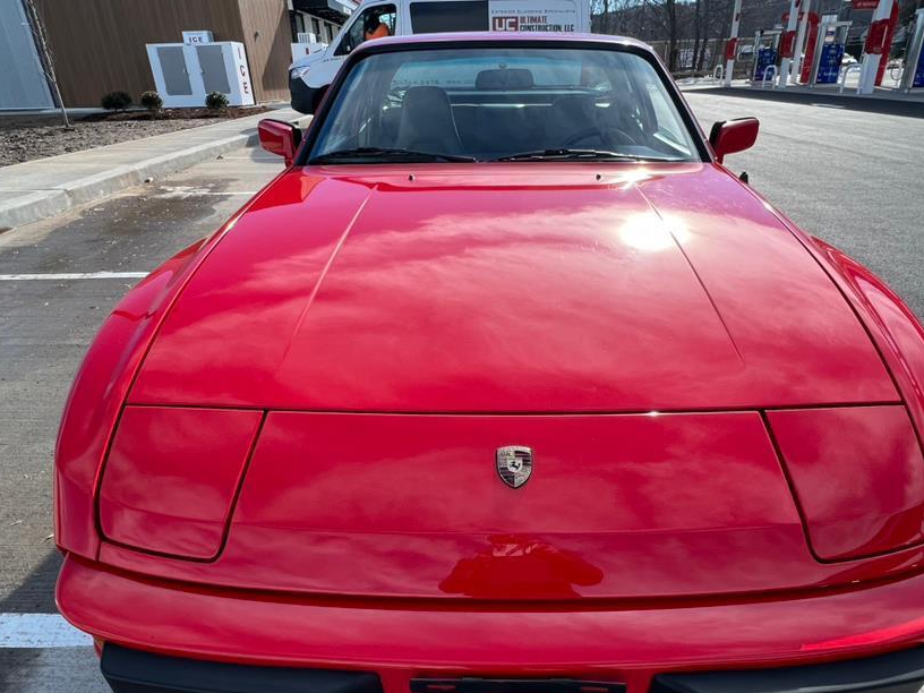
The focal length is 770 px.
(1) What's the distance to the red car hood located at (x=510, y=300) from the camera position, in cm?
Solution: 164.0 centimetres
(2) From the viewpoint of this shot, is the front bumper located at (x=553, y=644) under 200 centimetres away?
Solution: Yep
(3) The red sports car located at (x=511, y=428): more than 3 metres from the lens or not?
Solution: Nope
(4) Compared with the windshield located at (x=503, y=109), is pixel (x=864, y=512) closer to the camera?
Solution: Yep
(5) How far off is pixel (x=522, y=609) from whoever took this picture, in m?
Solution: 1.361 metres
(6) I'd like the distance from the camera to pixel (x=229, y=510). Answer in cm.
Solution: 137.4 centimetres
